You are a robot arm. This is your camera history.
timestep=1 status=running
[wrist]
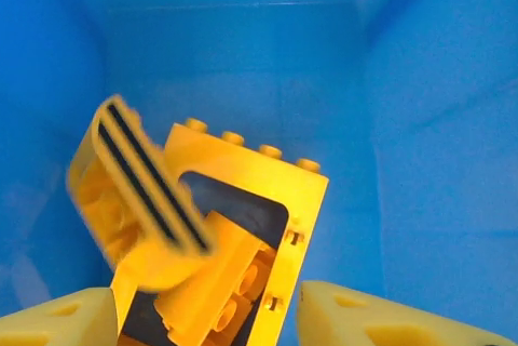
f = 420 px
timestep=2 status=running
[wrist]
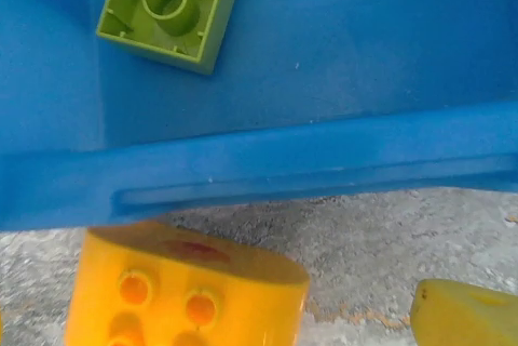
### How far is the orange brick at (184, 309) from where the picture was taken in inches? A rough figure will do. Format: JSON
{"estimate_in": 4}

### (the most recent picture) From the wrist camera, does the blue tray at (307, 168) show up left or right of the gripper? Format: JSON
{"estimate": "right"}

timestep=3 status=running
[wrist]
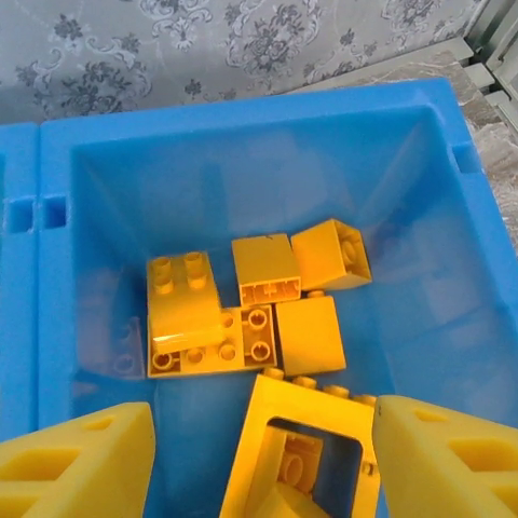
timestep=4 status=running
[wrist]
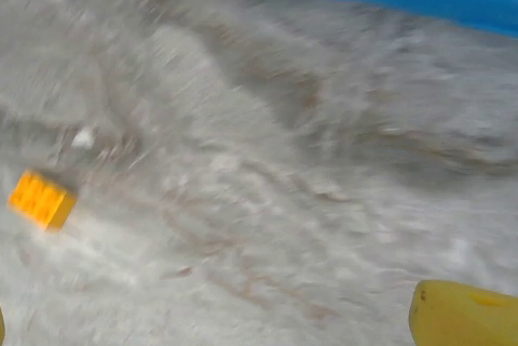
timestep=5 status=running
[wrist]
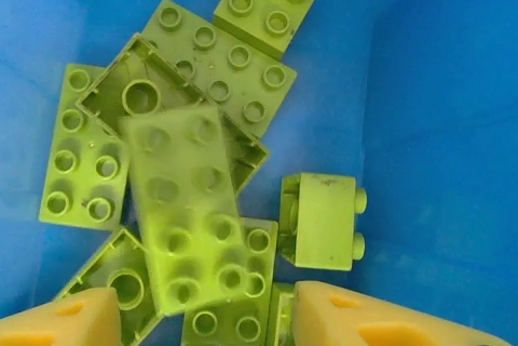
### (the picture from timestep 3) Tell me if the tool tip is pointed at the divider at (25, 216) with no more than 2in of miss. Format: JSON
{"estimate": false}

